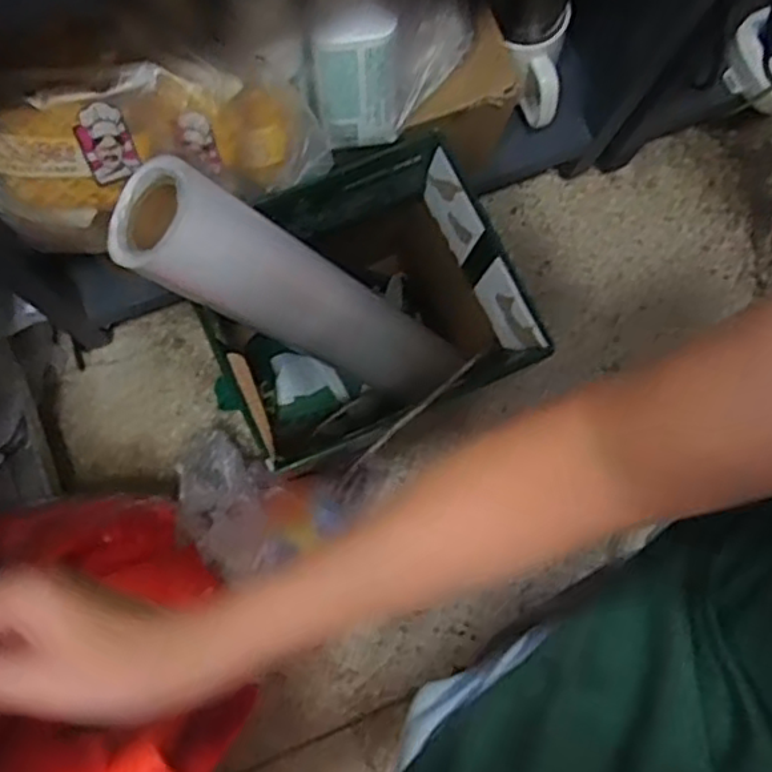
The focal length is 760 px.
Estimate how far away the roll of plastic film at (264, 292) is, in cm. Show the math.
Opposite edges: (121, 193), (420, 398)
True span ≈ 26.4 cm
Span in pixels = √((420 - 121)² + (398 - 193)²) = 363 px
Depth = focal length × true span / span in pixels = 760 × 26.4 / 363 = 55.3 cm
